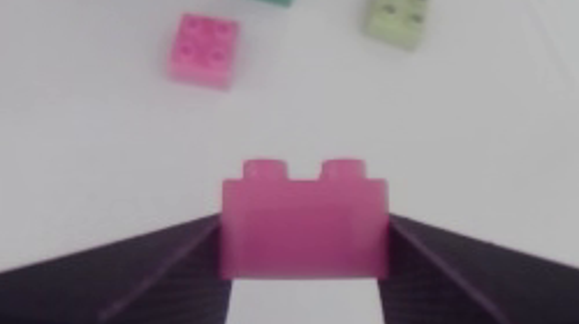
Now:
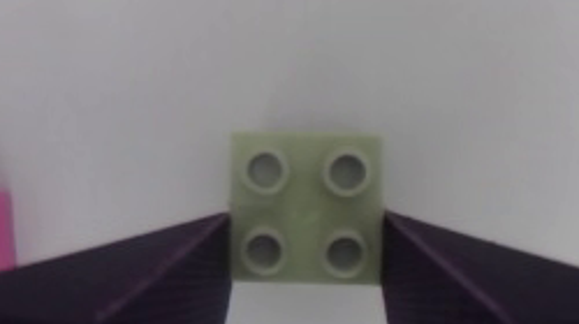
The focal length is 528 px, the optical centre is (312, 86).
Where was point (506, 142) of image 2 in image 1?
[470, 72]
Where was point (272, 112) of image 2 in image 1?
[380, 38]
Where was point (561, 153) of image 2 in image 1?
[492, 83]
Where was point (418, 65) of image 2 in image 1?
[438, 37]
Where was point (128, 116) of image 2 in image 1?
[317, 24]
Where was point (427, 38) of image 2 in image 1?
[443, 29]
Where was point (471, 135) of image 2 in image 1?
[457, 66]
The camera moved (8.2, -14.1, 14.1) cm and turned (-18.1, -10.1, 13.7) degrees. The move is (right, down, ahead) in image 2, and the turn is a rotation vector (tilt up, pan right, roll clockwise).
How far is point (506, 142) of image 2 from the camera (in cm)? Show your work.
In image 1: (470, 72)
Lens distortion: too large to triangulate
Estimated depth ≈ 12.3 cm
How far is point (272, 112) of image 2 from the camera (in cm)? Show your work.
In image 1: (380, 38)
Lens distortion: small
With the camera's turn undone = (380, 38) rotated by (18.1, 10.1, -13.7) degrees = (452, -175)
Shift in y = -175 - 112 = -287 px
Pixels from centre = -175 - 86 = -261 px
Depth = (focal length · move down - pixels from centre · move ahead) / shift = (528 · (-14.1) - (-261) · 14.1) / (-287) = (-7444.8 - (-3680.1)) / (-287) = -3764.7 / (-287) = 13.1 cm
